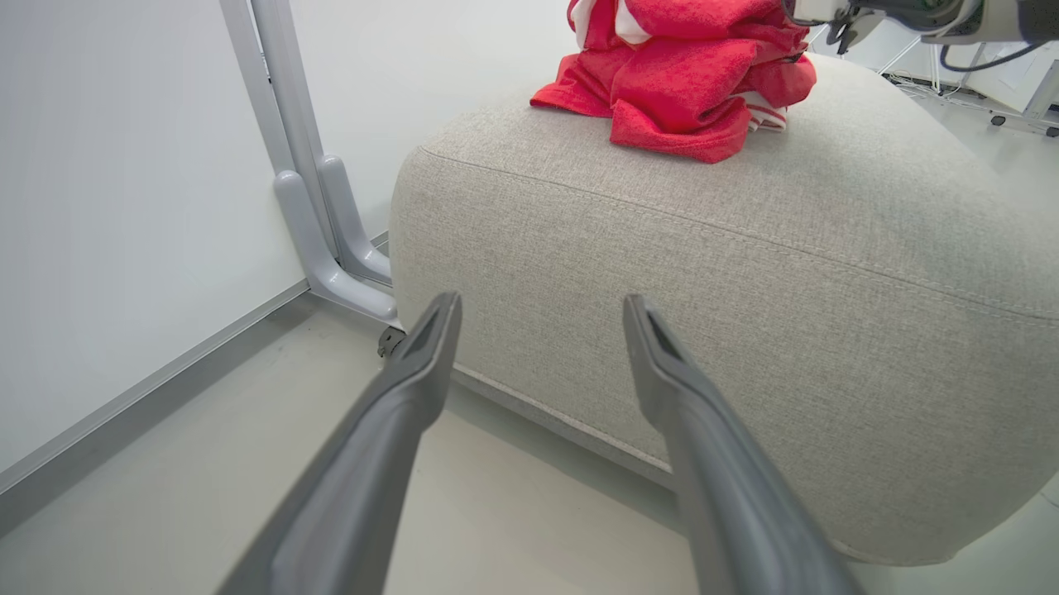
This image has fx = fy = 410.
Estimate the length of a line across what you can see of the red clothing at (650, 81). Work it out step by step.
Physical size: about 19.7 cm
Edges: (555, 81), (814, 81)
Size in the image = 814 - 555 = 259 px
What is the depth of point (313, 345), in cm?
56.7
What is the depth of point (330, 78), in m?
0.515
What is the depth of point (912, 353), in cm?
21.8
